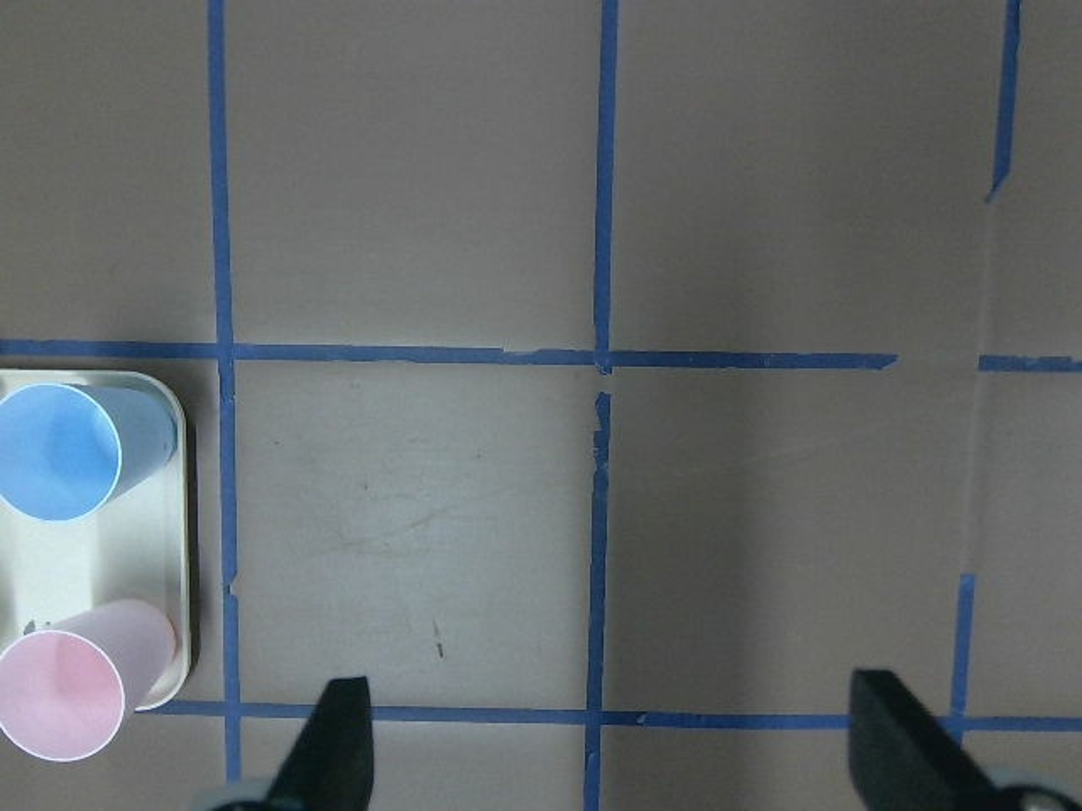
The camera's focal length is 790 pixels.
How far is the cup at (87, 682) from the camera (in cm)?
43.8
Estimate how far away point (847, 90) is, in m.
0.470
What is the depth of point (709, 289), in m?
0.486
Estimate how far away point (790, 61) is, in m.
0.468
